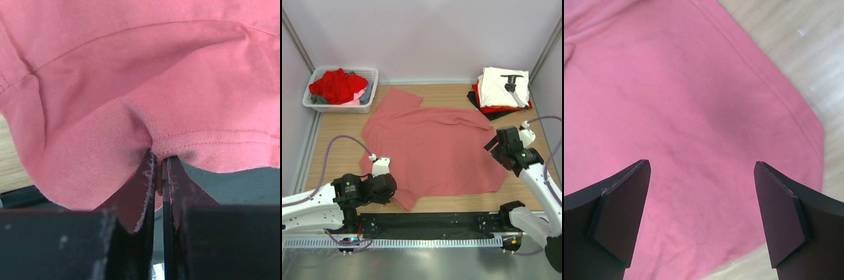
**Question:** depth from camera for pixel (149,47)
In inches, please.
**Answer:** 8.2

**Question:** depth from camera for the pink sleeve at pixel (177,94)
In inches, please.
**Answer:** 6.8

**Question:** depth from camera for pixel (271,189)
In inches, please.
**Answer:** 10.7

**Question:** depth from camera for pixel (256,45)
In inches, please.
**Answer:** 8.3

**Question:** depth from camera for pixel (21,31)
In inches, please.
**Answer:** 8.1

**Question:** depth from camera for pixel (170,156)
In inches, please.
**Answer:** 5.4

